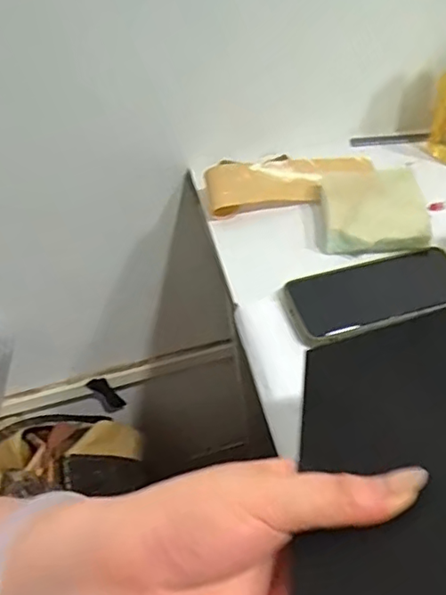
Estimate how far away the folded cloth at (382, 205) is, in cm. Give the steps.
Opposite edges: (321, 210), (428, 211)
Real span ≈ 11.0 cm
Apparent span = √((428 − 321)² + (211 − 210)²) = 107 px
Focal length ≈ 570 px
Distance from the camera = focal length × real span / apparent span = 570 × 11.0 / 107 = 58.6 cm
